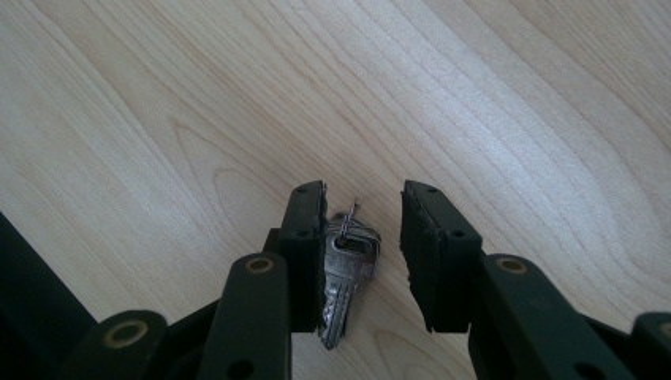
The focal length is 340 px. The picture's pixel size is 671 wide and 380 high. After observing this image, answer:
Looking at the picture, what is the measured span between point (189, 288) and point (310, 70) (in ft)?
0.376

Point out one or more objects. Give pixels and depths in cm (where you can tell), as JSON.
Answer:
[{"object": "thin metal ring", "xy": [348, 220]}, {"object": "small silver key", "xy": [344, 290], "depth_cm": 13.8}]

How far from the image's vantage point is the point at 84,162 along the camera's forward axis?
6.45 inches

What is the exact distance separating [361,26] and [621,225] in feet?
0.422

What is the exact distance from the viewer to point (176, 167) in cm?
15.7

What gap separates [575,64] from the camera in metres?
0.129

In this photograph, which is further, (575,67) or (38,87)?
(38,87)

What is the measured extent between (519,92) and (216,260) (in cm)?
14.7

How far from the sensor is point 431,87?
0.138m

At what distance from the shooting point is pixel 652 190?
129 millimetres

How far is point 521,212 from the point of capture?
0.137 m

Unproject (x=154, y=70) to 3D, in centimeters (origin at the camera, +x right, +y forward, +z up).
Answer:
(-8.1, 15.5, 5.5)

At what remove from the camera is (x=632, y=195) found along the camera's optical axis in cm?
13.0

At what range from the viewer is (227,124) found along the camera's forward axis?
15.2 cm

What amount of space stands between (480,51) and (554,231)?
3.04 inches

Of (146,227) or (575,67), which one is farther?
(146,227)

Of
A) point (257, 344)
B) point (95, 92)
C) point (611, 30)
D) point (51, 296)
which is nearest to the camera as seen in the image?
point (257, 344)

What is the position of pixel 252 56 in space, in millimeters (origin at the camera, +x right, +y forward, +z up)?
(-35, 147, 58)
